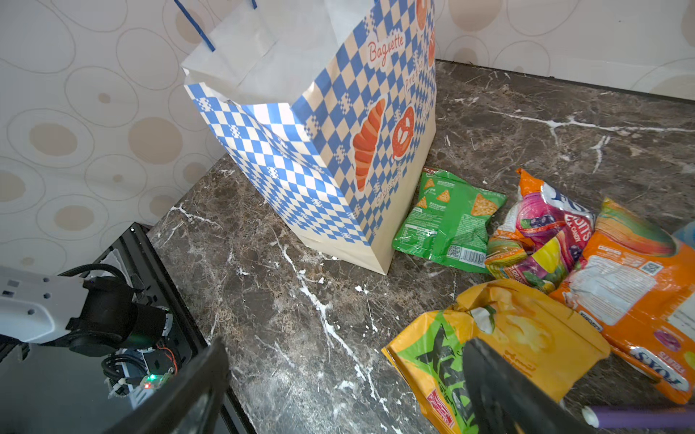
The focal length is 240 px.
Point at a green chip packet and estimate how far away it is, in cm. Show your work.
Position in the image: (442, 232)
Endpoints: (438, 263), (465, 180)
Span in pixels = √((465 − 438)² + (263 − 180)²) = 87 px
Real span ≈ 11.9 cm
Distance from the camera = focal length × real span / span in pixels = 240 × 11.9 / 87 = 32.8 cm
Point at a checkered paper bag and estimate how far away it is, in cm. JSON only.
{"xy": [324, 131], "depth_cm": 16.5}
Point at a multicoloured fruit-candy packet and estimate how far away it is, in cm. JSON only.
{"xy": [628, 286], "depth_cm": 24.4}
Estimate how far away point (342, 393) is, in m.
0.306
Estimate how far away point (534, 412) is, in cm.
6.1
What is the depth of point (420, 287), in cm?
33.7
